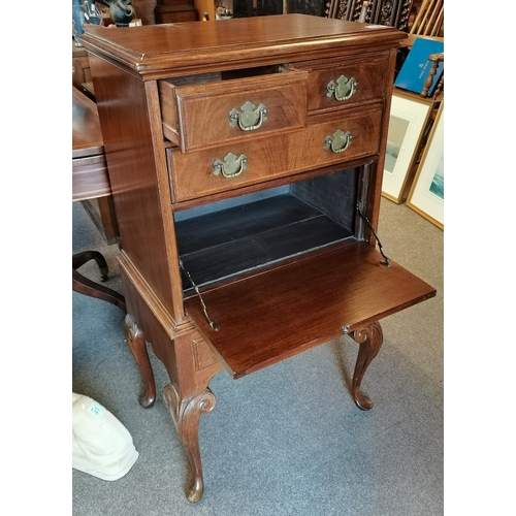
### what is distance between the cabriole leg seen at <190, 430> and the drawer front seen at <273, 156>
Around 0.8 m, point to point.

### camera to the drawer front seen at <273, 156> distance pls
1.7 m.

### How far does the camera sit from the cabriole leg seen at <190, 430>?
About 1.9 m from the camera.

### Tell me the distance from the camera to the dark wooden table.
2.0 m, roughly.

